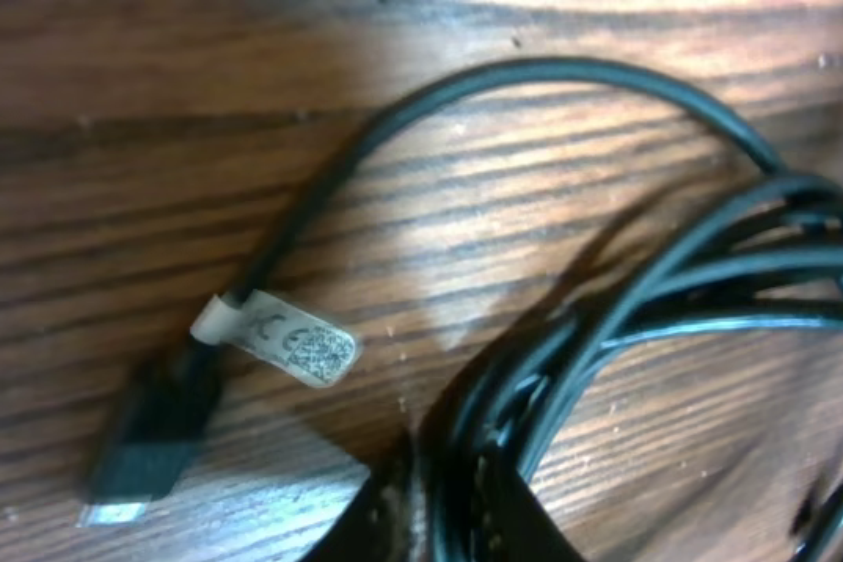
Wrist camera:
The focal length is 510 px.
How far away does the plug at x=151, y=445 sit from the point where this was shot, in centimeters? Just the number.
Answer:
7.0
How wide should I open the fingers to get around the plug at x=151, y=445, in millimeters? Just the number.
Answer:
12
